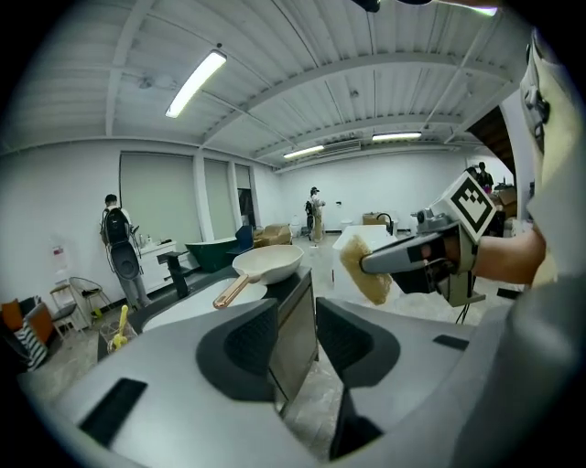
**Is it the surface at <276, 227> or the surface at <347, 187> that's closer to the camera?**
the surface at <276, 227>

**From the camera, how far is the surface at <245, 201>?**
around 437 centimetres

**dist the surface at <283, 186> to the surface at <353, 116>?**
around 358 centimetres

